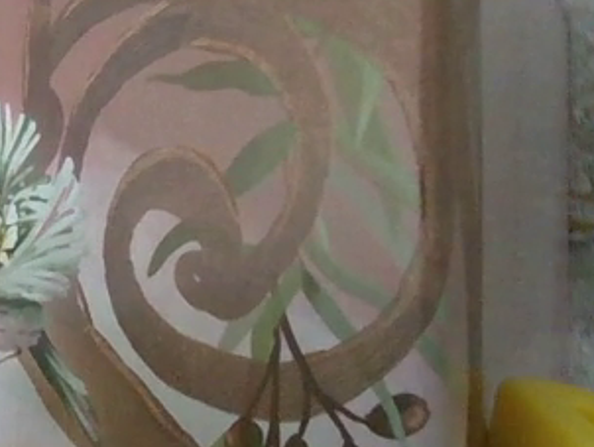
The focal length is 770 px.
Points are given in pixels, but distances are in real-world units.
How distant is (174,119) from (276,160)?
0.014 metres

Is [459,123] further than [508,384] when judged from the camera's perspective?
No

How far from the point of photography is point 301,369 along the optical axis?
0.080 meters

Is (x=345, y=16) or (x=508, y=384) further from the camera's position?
(x=508, y=384)

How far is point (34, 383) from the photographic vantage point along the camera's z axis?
99 mm

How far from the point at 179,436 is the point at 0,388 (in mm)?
30

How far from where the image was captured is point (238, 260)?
8.2cm

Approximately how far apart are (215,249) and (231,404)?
0.054ft

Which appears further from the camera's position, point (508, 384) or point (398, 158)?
point (508, 384)

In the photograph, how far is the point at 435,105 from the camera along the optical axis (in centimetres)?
7.1

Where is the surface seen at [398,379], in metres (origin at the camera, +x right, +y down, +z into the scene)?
(0.009, 0.014, 0.075)

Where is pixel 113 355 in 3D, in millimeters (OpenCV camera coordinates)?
(-22, 16, 92)

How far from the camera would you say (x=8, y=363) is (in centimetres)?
10.0

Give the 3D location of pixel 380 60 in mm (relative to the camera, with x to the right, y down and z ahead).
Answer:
(8, -15, 73)

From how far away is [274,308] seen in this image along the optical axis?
81 mm

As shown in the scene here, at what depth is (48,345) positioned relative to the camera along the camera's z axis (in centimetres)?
9.7

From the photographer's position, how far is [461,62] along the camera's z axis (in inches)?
2.89

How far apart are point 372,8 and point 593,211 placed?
0.090m

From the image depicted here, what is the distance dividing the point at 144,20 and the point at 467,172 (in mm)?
39

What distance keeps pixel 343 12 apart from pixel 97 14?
3.2 cm

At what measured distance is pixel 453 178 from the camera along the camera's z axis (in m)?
0.073
